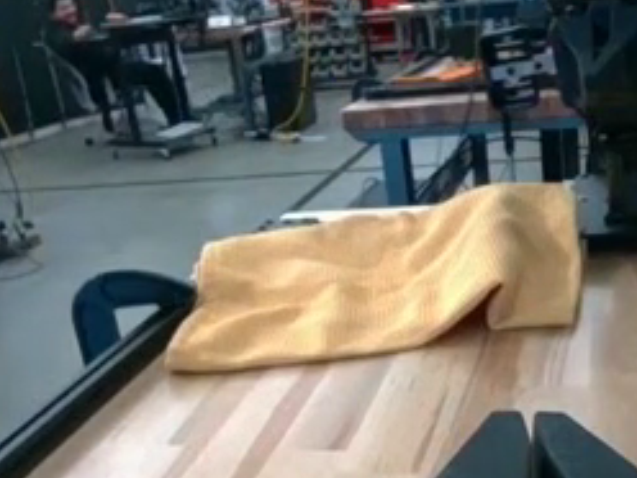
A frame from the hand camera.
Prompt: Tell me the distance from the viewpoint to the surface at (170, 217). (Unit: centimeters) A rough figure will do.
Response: 426 centimeters

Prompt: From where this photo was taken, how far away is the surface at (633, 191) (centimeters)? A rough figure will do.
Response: 68 centimeters

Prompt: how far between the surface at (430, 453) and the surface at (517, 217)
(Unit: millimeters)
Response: 294 millimeters

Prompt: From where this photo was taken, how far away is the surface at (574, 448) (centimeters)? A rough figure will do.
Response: 9 centimeters

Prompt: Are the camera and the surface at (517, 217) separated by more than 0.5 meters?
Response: yes

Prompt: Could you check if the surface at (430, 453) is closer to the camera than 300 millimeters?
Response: no

